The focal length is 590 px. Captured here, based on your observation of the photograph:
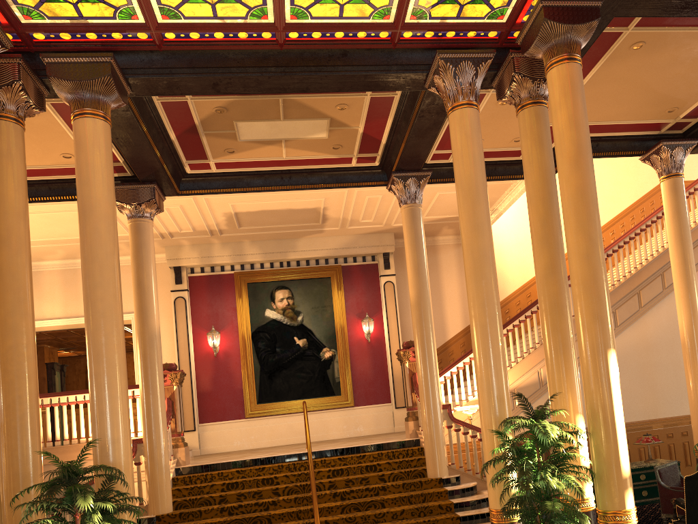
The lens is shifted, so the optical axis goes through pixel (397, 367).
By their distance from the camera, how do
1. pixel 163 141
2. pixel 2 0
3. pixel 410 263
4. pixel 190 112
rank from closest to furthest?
pixel 2 0 → pixel 190 112 → pixel 163 141 → pixel 410 263

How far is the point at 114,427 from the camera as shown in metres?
5.73

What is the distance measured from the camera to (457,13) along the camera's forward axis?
247 inches

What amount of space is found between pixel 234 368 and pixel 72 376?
7841 millimetres

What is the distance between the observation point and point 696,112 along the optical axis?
9.33 m

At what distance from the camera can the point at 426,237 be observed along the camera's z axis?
49.3ft

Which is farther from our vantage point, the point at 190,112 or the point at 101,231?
the point at 190,112

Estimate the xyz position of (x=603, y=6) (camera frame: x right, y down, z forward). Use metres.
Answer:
(2.04, -3.63, 5.97)

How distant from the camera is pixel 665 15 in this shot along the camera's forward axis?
245 inches

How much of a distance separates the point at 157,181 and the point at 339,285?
232 inches

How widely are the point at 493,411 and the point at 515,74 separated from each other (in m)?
3.74

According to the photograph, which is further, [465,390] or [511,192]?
[465,390]

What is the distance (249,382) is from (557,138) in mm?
9678

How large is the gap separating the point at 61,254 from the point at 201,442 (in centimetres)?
523

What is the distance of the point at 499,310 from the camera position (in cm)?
648

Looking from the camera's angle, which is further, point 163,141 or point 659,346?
point 659,346

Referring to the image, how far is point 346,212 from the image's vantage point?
12511 mm

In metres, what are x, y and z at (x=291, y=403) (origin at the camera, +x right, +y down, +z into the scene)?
(-2.44, 0.84, 13.94)

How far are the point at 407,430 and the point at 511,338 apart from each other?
8.57 feet

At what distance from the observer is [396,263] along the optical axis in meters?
14.9

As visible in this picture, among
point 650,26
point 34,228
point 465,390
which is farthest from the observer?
point 465,390

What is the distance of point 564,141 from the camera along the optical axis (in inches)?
231

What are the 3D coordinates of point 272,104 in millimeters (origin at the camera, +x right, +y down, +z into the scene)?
(-1649, -3419, 7692)
